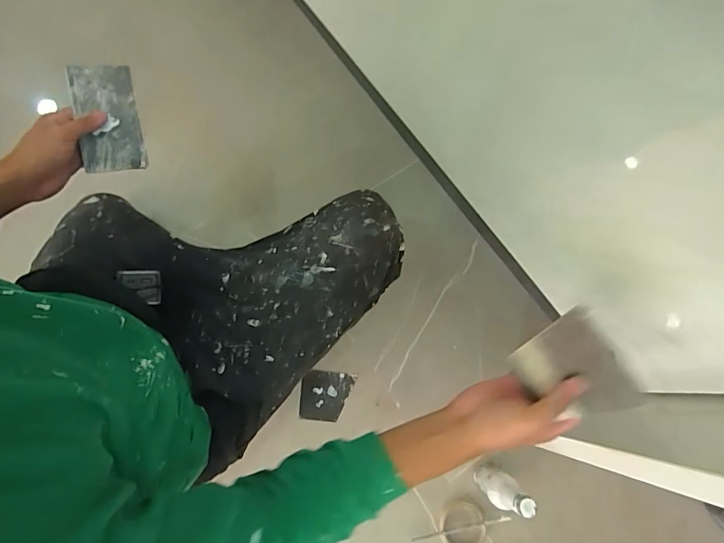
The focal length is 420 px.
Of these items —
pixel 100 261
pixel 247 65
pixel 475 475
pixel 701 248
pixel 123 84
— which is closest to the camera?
pixel 701 248

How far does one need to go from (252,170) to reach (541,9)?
745 millimetres

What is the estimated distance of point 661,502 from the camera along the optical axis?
76.5cm

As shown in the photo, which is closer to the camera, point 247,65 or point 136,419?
point 136,419

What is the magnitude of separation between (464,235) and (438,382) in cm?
32.5

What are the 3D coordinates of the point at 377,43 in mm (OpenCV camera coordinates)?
(25, -360, 658)

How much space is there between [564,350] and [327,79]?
0.87 metres

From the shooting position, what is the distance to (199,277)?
61.4cm

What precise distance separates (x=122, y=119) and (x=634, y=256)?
65.1 centimetres

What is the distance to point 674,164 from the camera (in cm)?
35.5

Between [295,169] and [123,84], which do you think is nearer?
[123,84]

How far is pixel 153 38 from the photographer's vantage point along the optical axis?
1103 millimetres

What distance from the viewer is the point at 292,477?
1.432 feet

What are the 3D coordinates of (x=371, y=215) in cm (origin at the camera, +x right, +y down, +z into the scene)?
(1.4, -8.1, 59.8)

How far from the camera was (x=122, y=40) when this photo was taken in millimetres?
1083

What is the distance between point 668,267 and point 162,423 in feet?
1.79

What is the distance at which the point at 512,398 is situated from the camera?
0.43m

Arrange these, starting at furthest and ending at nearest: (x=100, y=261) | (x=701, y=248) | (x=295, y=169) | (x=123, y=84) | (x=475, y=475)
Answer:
(x=295, y=169), (x=475, y=475), (x=100, y=261), (x=123, y=84), (x=701, y=248)

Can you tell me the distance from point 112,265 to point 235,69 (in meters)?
0.68

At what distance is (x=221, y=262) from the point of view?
2.030 ft

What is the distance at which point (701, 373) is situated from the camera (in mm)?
458

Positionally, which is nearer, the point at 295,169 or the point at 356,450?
the point at 356,450

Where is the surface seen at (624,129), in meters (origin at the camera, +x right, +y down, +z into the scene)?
(0.237, -0.128, 0.376)
